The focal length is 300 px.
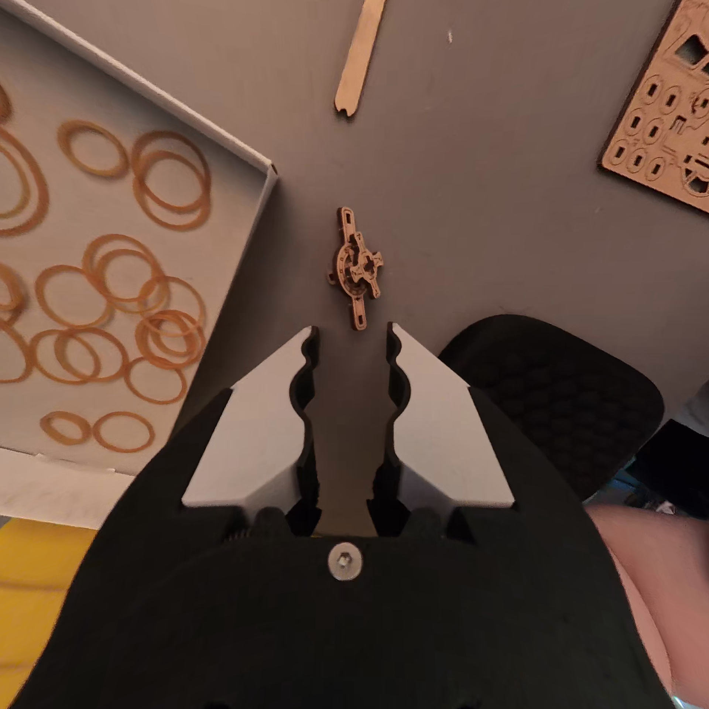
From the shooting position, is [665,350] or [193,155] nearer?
[193,155]

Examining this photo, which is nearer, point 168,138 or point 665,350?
point 168,138

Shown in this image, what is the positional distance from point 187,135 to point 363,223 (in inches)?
3.01

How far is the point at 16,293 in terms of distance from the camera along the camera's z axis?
0.409 feet

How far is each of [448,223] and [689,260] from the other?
0.156m

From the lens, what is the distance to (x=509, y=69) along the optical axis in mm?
124

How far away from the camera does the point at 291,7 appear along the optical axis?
4.16 inches

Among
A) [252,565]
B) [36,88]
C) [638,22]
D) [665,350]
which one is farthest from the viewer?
[665,350]

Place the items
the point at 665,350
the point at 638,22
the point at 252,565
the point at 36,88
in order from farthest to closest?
the point at 665,350
the point at 638,22
the point at 36,88
the point at 252,565

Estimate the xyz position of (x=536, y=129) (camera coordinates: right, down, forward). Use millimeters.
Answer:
(82, -102, 135)

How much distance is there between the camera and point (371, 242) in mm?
144

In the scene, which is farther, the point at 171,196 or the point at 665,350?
the point at 665,350

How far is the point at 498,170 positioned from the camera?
0.457 feet

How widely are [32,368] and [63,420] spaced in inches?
1.21

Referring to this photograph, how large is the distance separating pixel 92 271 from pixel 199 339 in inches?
1.95

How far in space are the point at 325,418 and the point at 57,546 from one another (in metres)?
0.144

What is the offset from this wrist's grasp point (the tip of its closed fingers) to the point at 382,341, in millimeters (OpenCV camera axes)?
(16, 7, 14)

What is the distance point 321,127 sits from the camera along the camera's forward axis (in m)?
0.122

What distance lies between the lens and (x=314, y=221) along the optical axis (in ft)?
0.446

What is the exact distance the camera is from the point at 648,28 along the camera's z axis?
12.5 cm

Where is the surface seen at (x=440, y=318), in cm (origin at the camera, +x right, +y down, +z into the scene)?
(4.8, -2.0, 16.7)

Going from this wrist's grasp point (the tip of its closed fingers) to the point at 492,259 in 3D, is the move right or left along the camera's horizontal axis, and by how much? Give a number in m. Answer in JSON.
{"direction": "right", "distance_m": 0.073}

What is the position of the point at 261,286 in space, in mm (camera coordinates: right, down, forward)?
(-45, -33, 144)

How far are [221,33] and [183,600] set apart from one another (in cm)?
16.4

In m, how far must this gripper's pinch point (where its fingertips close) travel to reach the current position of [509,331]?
0.086

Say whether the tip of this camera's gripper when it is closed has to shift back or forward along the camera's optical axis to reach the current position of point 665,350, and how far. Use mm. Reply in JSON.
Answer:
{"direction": "forward", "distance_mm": 52}

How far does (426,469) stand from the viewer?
6.9cm
